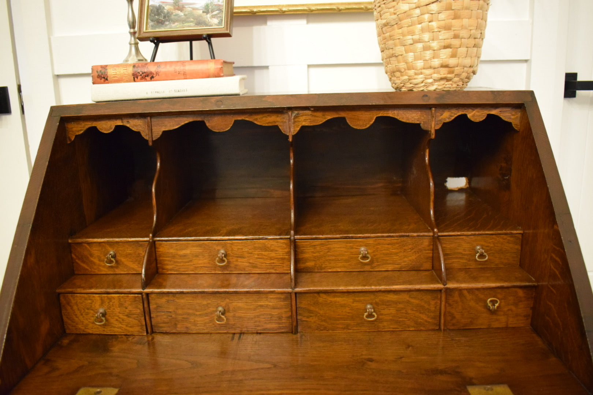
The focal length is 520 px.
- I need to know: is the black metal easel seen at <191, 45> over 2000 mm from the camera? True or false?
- false
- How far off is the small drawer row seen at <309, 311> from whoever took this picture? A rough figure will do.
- around 836 mm
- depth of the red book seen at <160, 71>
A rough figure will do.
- around 827 mm
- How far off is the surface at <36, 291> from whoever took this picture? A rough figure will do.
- around 795 mm
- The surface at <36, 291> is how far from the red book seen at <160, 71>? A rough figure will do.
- around 388 mm
